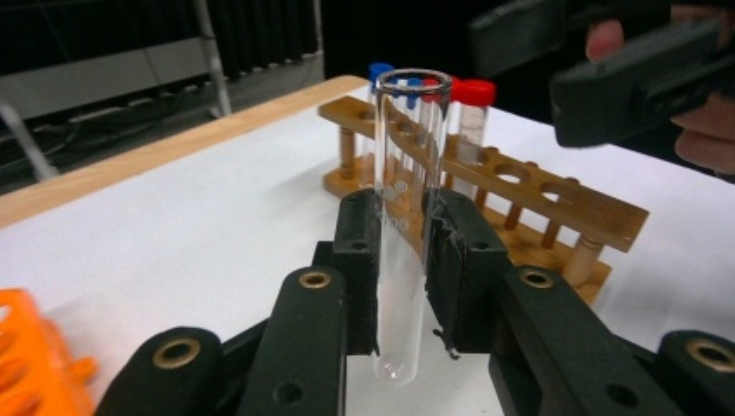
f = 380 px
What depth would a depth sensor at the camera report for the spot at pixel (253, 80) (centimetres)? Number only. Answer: 227.7
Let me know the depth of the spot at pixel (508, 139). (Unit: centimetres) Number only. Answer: 44.5
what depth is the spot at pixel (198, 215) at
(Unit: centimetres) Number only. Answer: 33.3
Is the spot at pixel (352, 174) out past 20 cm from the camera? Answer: yes
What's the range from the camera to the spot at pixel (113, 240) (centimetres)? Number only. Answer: 30.9
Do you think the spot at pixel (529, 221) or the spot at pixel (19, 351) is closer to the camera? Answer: spot at pixel (19, 351)
